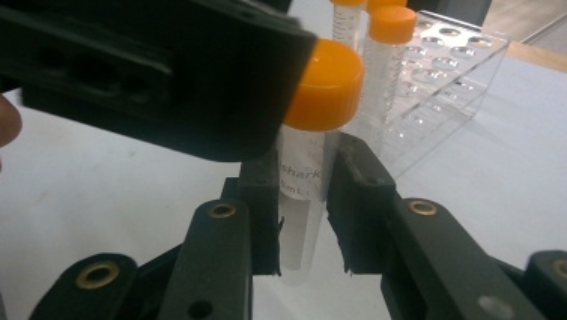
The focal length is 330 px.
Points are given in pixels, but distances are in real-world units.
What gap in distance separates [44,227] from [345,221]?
22.0 centimetres

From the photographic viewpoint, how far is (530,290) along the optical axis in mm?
61

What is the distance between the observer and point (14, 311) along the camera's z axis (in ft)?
0.570

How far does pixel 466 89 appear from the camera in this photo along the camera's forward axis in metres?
0.270

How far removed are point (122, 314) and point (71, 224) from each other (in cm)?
20.0

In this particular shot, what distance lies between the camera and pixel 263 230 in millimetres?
79

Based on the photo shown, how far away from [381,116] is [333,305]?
10.6 cm

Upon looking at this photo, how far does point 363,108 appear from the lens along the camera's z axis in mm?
186

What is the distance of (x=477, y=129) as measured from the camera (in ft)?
0.915

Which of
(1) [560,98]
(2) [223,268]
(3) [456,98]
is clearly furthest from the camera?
(1) [560,98]

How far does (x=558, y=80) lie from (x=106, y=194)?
434 millimetres

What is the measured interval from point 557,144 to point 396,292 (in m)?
0.273

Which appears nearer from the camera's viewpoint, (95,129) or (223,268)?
(223,268)

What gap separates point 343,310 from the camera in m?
0.172

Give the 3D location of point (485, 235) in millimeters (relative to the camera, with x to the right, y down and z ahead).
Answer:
(126, 47, 204)

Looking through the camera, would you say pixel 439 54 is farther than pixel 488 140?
No

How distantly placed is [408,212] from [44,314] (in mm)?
70

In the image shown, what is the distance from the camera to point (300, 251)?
11.0cm

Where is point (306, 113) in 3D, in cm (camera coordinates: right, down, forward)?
(0.5, -1.0, 6.9)

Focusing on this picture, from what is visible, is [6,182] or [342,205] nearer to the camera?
[342,205]

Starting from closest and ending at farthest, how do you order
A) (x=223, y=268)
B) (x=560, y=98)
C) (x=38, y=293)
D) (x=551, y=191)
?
(x=223, y=268) < (x=38, y=293) < (x=551, y=191) < (x=560, y=98)

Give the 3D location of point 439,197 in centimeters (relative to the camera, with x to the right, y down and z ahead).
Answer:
(10.8, 2.6, 22.6)

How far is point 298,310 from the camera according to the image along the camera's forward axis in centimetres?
17.2
